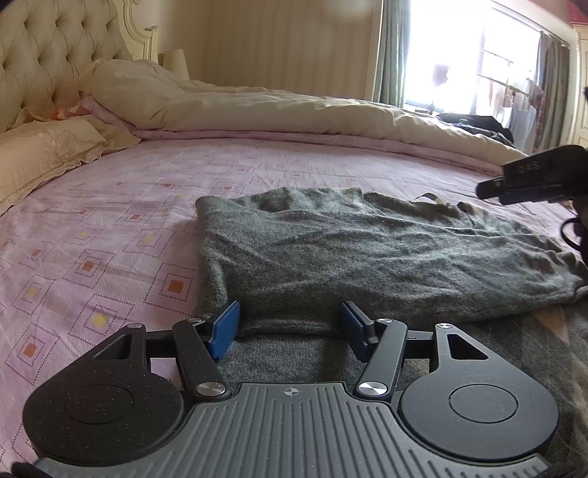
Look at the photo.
For this image, determine the depth of the pink patterned sheet at x=110, y=228. Answer in a sentence. The picture puts the pink patterned sheet at x=110, y=228 at a depth of 21.6cm.
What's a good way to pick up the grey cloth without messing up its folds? Support it from underneath and lift gently.
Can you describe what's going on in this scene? A bedroom is seen from just above a bed, with a folded piece of grey fabric lying in front of a black gripper. The bed has a pink patterned sheet, a tufted headboard and rolled-up pale bedding along the far side. Another black gripper reaches in from the right, and bright light comes through a window behind.
Give me the range from the camera to pixel x=288, y=318. Answer in a sentence. Relative to the camera, pixel x=288, y=318 sits at a depth of 14.0cm.
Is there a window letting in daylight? Yes, at the back right.
Tell me the distance between the camera and the grey knitted garment at x=330, y=253. Answer in a sentence. The picture puts the grey knitted garment at x=330, y=253 at a depth of 18.0cm.
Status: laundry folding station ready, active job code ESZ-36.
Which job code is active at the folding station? The active job code is ESZ-36.
the depth at pixel x=248, y=426? Answer in a sentence. In camera coordinates, pixel x=248, y=426 has a depth of 4.8cm.
